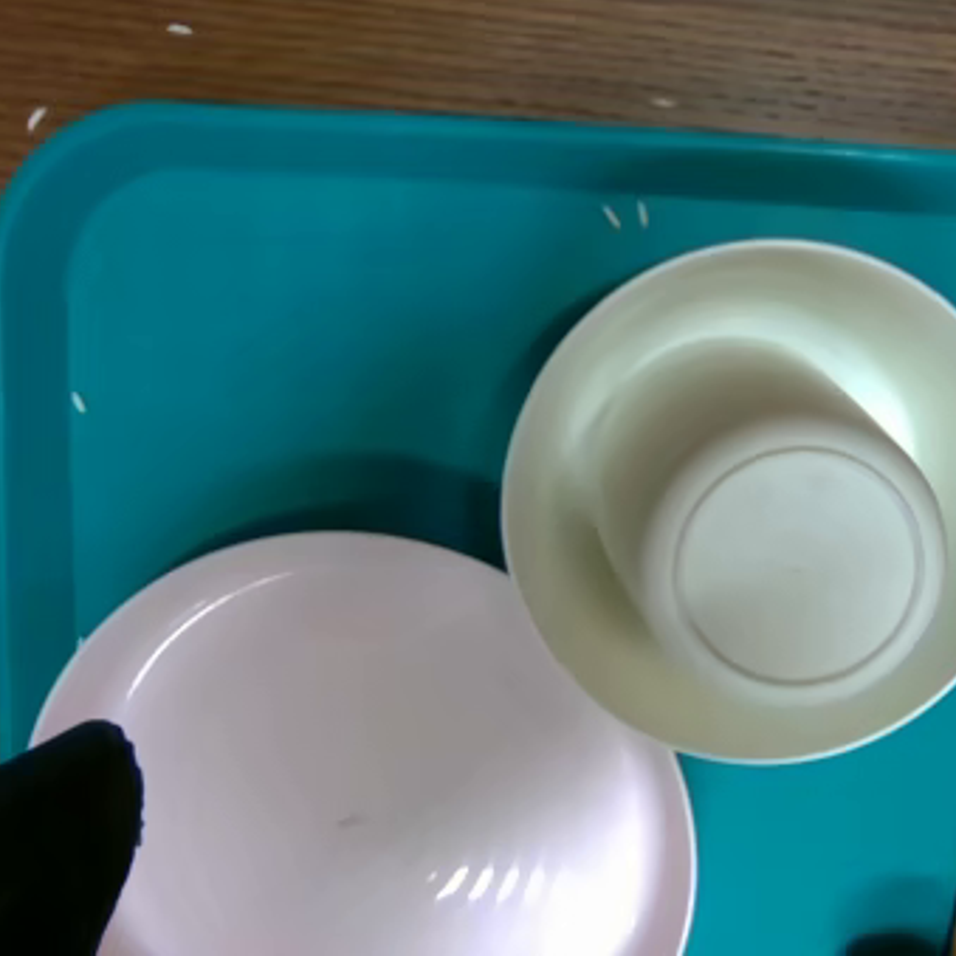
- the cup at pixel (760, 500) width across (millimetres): 54
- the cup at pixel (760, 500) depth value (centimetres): 16.1
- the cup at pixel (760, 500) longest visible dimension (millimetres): 81
